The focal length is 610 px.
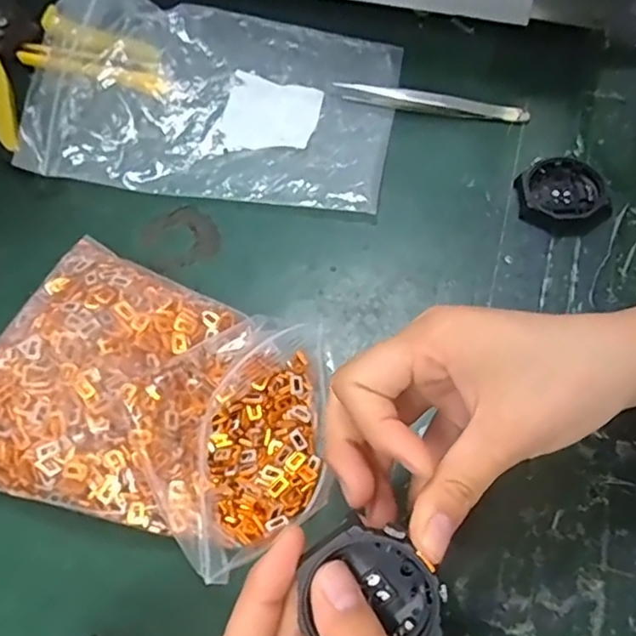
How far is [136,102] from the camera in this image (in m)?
0.425

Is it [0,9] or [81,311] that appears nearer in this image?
[81,311]

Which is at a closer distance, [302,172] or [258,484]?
[258,484]

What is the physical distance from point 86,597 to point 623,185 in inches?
14.51

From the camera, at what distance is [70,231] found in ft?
1.287

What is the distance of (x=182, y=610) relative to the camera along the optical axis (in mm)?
279

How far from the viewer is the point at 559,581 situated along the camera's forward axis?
26.2 cm

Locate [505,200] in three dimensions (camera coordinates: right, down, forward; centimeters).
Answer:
(11.5, -7.1, 36.9)

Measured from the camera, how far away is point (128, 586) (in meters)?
0.285

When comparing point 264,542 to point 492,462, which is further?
point 264,542

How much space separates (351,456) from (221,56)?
1.026 feet

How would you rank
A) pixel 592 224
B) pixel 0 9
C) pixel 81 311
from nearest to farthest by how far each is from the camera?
pixel 81 311, pixel 592 224, pixel 0 9

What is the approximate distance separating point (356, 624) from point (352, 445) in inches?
2.56

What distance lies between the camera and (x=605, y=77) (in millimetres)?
411

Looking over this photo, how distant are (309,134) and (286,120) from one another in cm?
2.0

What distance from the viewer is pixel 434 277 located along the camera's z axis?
1.155ft

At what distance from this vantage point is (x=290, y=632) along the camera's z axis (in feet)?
0.680

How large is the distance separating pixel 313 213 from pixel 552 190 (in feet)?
0.480

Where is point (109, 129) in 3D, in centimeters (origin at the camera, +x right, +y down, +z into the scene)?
(-12.7, -11.6, 41.7)

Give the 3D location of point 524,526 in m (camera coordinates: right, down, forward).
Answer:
(0.099, 0.100, 0.276)

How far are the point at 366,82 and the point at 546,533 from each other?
1.017ft

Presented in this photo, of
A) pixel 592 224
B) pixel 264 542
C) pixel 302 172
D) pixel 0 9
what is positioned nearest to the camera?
pixel 264 542

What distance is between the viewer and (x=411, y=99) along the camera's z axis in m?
0.412
